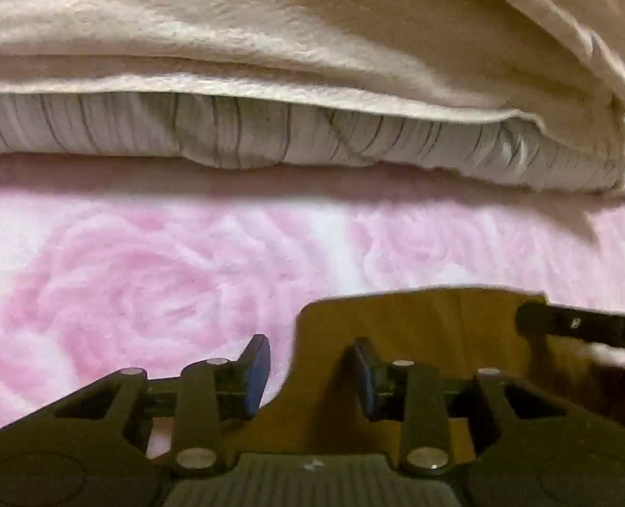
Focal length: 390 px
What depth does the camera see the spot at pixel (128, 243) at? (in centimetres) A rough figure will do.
Roughly 15 centimetres
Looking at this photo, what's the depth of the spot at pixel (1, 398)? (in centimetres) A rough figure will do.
Roughly 10 centimetres
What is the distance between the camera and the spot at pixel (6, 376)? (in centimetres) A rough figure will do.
Roughly 10 centimetres
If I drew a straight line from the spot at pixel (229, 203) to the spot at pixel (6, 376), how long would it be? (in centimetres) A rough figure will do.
Roughly 12 centimetres
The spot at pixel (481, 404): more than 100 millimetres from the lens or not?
No
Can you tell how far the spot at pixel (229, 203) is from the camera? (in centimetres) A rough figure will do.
Roughly 18 centimetres
